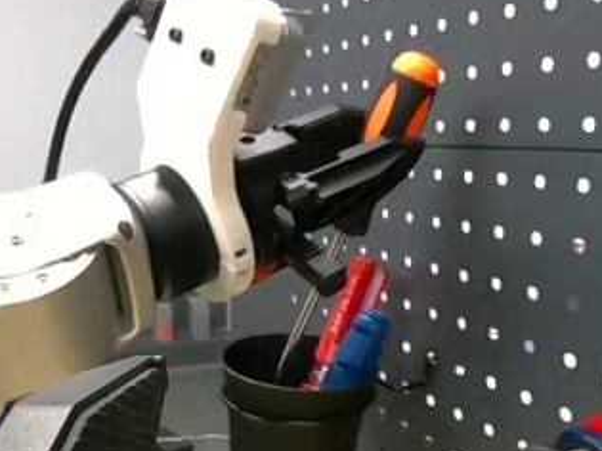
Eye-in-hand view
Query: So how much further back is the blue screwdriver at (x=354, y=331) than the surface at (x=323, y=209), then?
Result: Something like 0.087 m.
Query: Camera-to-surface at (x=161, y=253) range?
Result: 0.263 m, roughly.
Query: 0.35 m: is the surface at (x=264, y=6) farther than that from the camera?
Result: No
